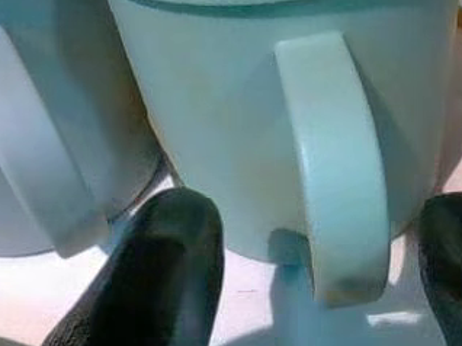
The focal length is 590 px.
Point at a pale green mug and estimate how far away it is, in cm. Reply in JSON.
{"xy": [275, 44], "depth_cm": 9.8}
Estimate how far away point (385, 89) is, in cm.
11.2
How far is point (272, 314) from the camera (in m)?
0.14
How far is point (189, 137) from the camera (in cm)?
12.3
